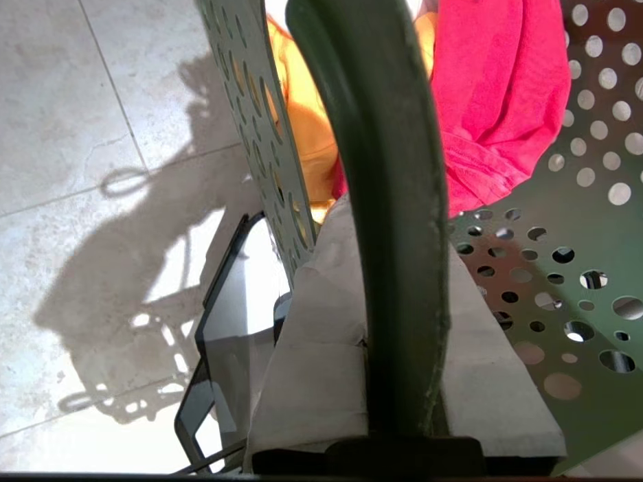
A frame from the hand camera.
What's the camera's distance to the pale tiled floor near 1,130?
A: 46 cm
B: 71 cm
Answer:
B: 71 cm
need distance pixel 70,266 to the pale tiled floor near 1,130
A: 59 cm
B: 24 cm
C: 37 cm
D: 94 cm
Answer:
B: 24 cm
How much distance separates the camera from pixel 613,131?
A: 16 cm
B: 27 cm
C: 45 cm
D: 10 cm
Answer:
B: 27 cm
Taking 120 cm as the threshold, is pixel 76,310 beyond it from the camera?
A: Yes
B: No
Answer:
B: No
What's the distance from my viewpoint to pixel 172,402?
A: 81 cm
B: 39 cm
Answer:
A: 81 cm
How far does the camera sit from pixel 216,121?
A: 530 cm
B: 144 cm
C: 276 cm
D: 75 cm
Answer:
D: 75 cm
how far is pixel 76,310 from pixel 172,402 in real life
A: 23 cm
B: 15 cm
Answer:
A: 23 cm
